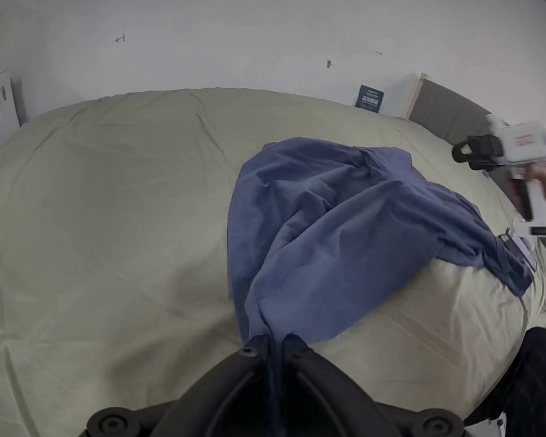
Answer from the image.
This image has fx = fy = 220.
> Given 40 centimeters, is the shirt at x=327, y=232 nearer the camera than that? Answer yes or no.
yes
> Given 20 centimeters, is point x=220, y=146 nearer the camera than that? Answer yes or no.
no
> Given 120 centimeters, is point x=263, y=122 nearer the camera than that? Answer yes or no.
yes
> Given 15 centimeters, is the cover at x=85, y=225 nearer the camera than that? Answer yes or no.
no
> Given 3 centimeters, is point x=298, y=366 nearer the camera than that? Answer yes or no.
no
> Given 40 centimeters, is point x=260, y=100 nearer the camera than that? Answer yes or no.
no
